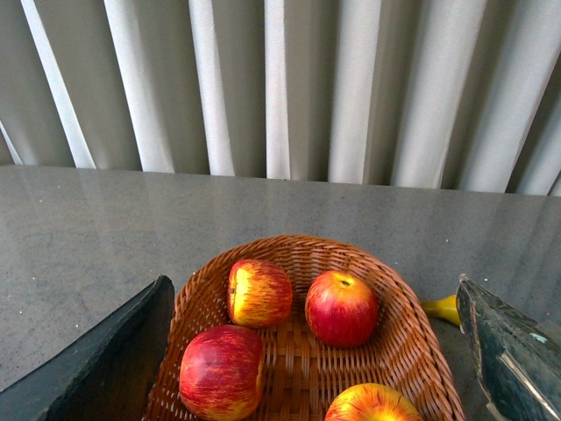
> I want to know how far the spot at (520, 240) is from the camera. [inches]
About 21.1 in.
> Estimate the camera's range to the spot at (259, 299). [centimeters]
Roughly 32.5 cm.
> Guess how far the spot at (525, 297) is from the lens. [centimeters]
43.3 cm from the camera.
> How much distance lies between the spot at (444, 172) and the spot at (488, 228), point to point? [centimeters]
approx 15.4 cm
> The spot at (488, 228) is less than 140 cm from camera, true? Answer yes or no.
yes
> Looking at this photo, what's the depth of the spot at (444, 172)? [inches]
26.6 in, roughly.
